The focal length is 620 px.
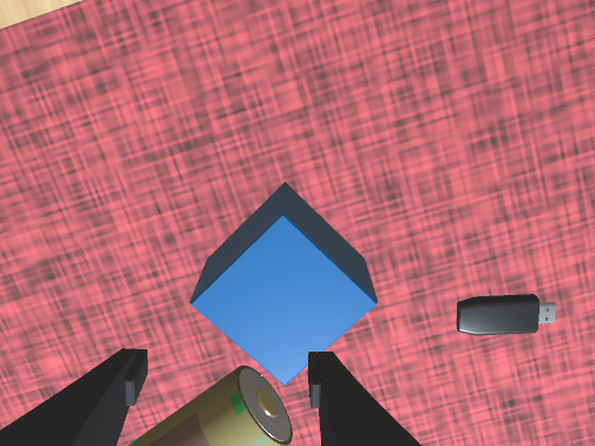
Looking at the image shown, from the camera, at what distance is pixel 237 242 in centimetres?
20.2

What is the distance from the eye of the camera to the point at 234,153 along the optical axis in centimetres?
21.7

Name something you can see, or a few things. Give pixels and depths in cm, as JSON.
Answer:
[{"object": "battery", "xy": [208, 438], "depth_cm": 21.5}, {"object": "cube", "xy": [285, 284], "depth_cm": 18.8}, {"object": "plug", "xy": [503, 314], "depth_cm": 22.8}]

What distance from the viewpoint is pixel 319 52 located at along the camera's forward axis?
20.8 cm

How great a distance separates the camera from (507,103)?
213mm

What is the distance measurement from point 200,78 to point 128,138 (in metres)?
0.033

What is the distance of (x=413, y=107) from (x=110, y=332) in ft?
0.457

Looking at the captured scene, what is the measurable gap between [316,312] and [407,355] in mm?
66

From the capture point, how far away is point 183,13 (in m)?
0.204

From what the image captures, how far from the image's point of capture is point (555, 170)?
0.220 meters

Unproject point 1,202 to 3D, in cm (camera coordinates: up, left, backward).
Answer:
(0.7, 10.6, -22.2)

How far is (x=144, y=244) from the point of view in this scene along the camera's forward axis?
0.744 feet

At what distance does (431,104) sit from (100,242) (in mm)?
127

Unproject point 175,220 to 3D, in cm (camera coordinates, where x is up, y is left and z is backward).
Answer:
(0.1, 4.4, -22.4)

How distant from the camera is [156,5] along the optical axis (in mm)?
203
